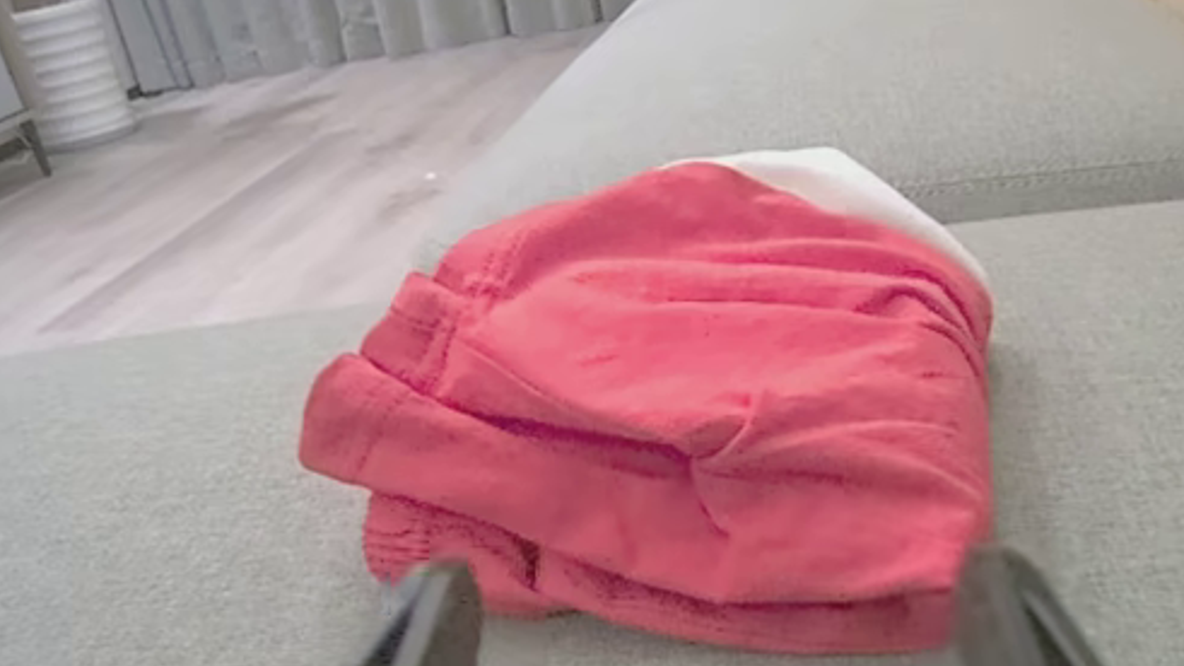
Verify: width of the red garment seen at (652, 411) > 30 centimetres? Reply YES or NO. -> NO
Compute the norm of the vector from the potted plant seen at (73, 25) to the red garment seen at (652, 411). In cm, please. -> 364 centimetres
